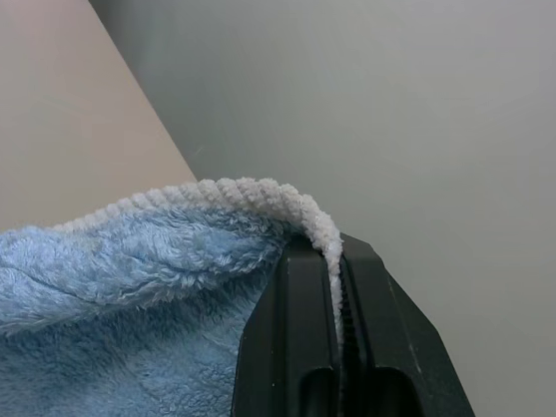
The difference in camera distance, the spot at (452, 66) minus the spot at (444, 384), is 444 millimetres.
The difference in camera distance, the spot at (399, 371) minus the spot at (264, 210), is -25 millimetres.
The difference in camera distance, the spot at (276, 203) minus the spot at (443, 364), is 21 millimetres.
